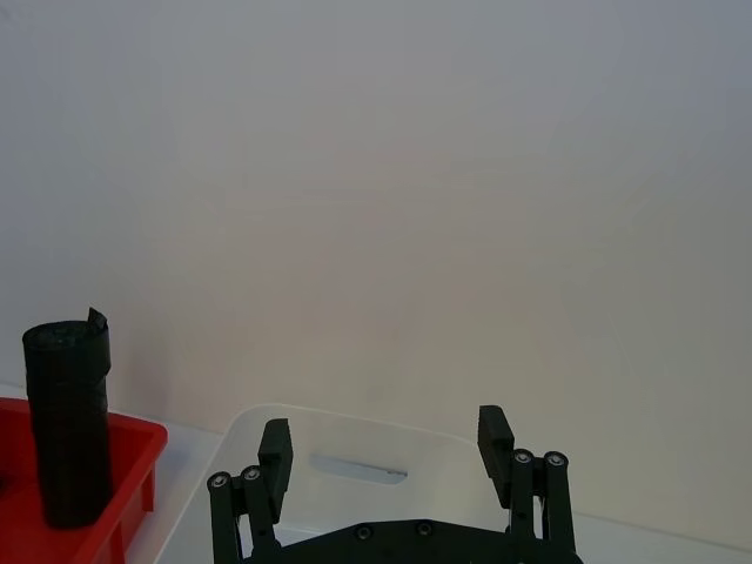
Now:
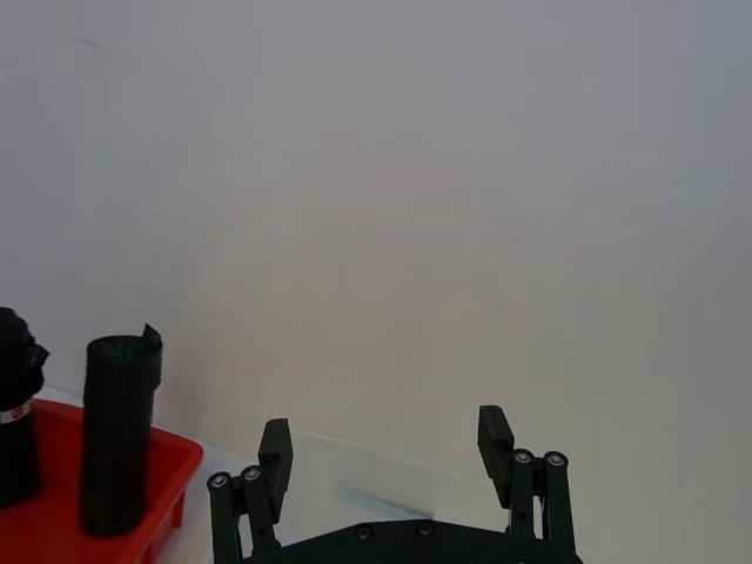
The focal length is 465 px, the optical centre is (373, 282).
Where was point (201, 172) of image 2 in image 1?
[134, 141]
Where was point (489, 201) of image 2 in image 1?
[438, 152]
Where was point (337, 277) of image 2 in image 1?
[290, 243]
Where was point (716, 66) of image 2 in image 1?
out of view
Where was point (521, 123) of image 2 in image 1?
[464, 68]
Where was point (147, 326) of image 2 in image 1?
[91, 309]
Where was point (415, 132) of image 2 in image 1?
[356, 83]
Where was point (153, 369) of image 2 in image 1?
[100, 353]
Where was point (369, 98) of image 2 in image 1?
[305, 49]
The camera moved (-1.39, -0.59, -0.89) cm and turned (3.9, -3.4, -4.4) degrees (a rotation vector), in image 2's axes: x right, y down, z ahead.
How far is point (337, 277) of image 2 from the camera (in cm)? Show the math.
Match in image 1: (290, 243)
Lens distortion: small
Corrected for the turn = (290, 243) rotated by (-3.9, 3.4, 4.4) degrees = (320, 270)
Disparity in x = 320 - 337 = -17 px
Pixels from centre = 320 - 373 = -53 px
Depth = (focal length * move right - pixels from centre * move ahead) / disparity = (465 * (-1.39) - (-53) * (-0.89)) / (-17) = (-646.35 - 47.17) / (-17) = -693.52 / (-17) = 40.8 cm
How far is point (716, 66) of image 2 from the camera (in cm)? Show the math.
Match in image 1: out of view, so can't triangulate
Depth ~ 29.8 cm
